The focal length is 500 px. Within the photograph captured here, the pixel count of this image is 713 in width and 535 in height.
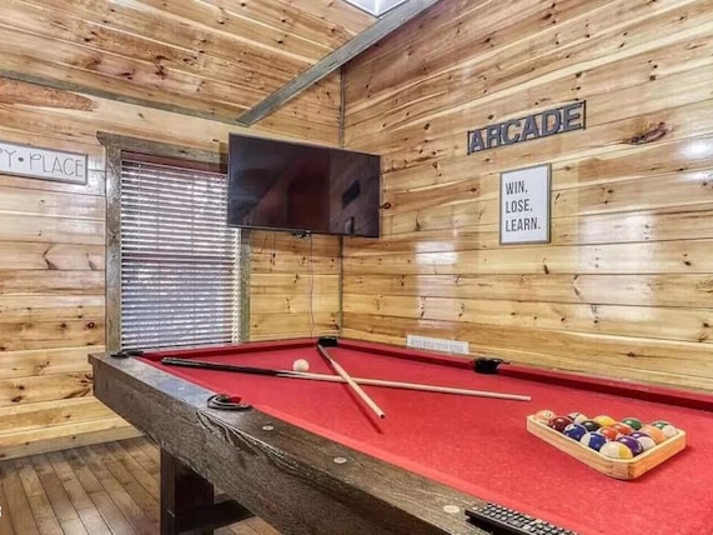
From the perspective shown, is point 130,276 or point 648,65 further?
point 130,276

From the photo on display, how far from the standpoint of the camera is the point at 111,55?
3170mm

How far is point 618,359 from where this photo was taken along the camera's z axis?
8.71 ft

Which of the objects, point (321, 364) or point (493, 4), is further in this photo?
point (493, 4)

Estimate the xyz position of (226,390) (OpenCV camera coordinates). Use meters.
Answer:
(-0.41, 0.39, 1.55)

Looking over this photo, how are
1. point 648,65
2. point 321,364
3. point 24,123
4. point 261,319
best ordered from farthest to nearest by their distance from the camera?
point 261,319 > point 24,123 > point 648,65 > point 321,364

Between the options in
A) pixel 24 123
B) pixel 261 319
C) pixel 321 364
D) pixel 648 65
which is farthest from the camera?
pixel 261 319

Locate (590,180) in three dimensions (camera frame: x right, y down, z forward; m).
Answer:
(1.29, -0.48, 2.78)

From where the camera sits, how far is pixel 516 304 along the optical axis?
3138mm

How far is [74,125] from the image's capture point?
320cm

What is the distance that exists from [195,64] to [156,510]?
2.81m

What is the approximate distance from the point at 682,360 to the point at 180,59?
11.4ft

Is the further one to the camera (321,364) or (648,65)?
(648,65)

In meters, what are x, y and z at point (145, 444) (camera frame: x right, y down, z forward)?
(-1.41, 1.18, 3.28)

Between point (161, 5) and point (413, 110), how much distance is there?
1878mm

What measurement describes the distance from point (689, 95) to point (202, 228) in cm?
313

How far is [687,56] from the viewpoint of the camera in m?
2.43

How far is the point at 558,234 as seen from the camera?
9.55ft

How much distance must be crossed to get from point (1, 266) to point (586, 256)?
11.2ft

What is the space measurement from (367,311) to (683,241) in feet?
7.86

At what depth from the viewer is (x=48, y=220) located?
3.10 m

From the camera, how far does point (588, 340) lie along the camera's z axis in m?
2.78

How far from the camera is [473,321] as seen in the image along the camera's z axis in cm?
339
